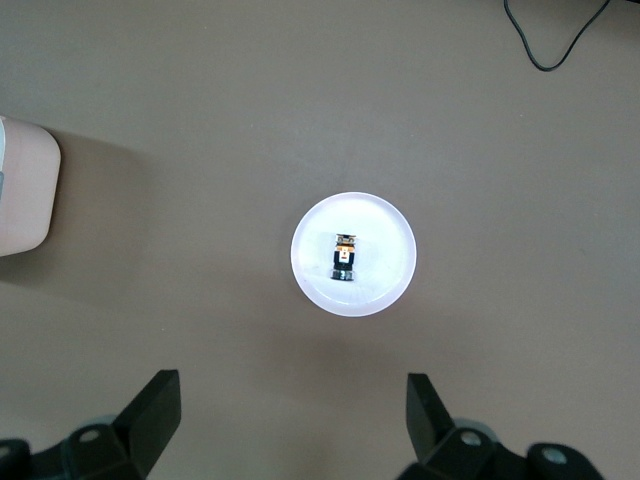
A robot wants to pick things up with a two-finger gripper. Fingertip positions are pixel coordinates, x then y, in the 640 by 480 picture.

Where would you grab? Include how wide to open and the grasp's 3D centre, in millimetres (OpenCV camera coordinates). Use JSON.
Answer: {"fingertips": [[326, 255], [362, 259]], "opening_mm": 55, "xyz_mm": [33, 24, 586]}

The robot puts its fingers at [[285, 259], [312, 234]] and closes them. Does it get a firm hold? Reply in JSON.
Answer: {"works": false, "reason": "slips"}

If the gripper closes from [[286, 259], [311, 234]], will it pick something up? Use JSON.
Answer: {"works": false, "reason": "slips"}

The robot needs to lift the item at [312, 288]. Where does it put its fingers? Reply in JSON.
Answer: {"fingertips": [[392, 245], [420, 239]]}

